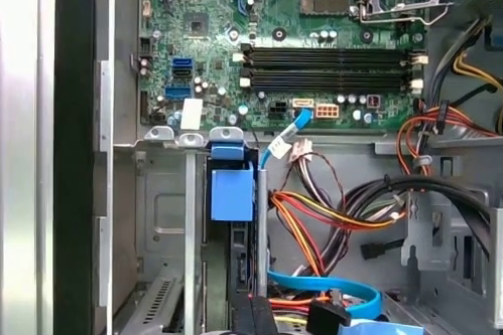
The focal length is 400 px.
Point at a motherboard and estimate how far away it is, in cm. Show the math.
Pixel: (276, 15)
Endpoints: (140, 20), (427, 23)
Span in the image = sqrt((427 - 140)**2 + (23 - 20)**2) = 287 px
Actual span ~ 25.1 cm
Depth = focal length * actual span / span in the image = 400 * 25.1 / 287 = 35.0 cm
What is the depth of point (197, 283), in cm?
21.3
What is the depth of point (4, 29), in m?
0.369
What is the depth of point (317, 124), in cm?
35.1
